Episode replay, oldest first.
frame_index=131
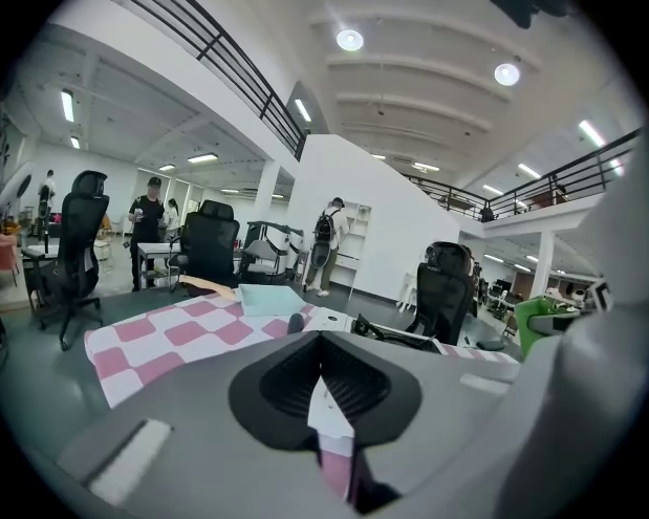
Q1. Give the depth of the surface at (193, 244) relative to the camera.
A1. about 1.17 m

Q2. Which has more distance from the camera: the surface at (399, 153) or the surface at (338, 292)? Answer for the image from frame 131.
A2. the surface at (399, 153)

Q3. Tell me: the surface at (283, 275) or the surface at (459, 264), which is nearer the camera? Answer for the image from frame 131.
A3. the surface at (459, 264)

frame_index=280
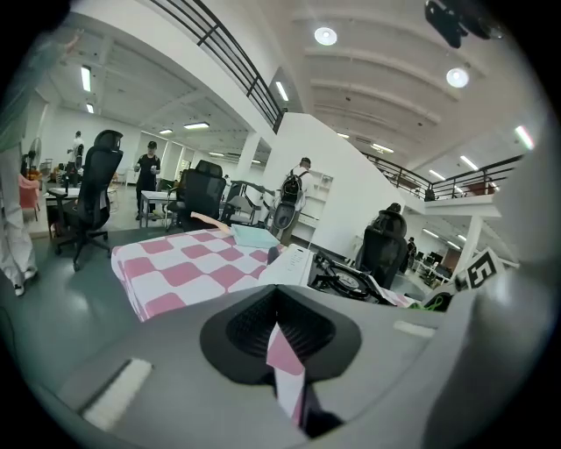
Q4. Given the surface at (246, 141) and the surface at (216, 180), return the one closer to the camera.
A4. the surface at (216, 180)

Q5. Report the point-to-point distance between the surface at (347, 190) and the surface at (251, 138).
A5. about 2.70 m

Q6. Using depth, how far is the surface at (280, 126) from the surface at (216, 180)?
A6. about 3.18 m

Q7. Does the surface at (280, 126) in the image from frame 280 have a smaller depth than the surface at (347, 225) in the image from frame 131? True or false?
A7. false

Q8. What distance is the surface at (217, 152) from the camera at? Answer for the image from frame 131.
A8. about 2.90 m

